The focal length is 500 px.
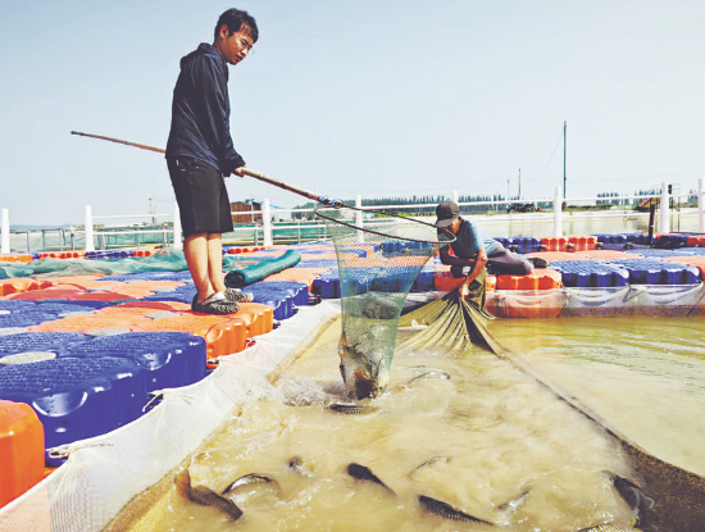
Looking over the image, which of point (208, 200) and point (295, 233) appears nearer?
point (208, 200)

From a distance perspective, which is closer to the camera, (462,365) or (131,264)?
(462,365)

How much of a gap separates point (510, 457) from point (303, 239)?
16.7m

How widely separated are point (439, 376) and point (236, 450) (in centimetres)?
164

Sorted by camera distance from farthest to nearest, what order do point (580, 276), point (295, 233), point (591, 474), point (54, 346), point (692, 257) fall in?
point (295, 233)
point (692, 257)
point (580, 276)
point (54, 346)
point (591, 474)

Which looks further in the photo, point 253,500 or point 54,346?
point 54,346

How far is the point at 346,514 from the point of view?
1.85 m

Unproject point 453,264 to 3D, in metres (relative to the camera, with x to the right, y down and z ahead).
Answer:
(1.14, -0.01, 5.65)

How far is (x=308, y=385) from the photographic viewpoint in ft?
10.6

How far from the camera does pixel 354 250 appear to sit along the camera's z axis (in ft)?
10.5

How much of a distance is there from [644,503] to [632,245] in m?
9.98

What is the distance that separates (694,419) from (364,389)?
5.94ft

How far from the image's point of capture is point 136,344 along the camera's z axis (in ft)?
8.20

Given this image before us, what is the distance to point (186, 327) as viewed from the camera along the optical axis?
3.01m

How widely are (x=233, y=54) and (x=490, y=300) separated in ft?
12.6

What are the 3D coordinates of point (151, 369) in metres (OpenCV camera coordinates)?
(-0.88, 0.46, 2.22)

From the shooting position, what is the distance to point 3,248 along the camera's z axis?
1212cm

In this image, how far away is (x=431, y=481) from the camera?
6.75 ft

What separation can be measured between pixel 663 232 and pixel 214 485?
12.4m

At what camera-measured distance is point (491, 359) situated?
13.3 feet

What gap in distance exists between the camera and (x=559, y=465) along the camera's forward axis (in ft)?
7.08

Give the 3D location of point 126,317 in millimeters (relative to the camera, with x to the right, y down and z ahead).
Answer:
(-1500, 341, 3347)

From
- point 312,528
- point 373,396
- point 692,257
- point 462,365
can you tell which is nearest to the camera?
point 312,528
